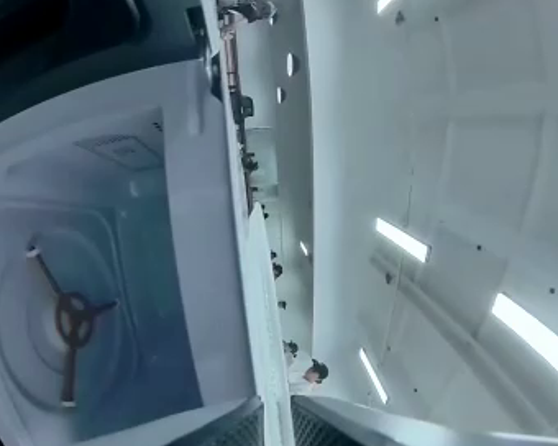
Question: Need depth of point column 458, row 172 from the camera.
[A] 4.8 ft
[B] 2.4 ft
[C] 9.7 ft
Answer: [C] 9.7 ft

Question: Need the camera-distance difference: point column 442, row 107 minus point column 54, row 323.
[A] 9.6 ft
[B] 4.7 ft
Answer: [A] 9.6 ft

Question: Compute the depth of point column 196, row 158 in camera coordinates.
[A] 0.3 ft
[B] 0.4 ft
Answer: [B] 0.4 ft

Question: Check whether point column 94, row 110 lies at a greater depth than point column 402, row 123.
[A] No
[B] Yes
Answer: [A] No

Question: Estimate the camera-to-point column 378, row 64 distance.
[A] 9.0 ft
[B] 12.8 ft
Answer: [B] 12.8 ft

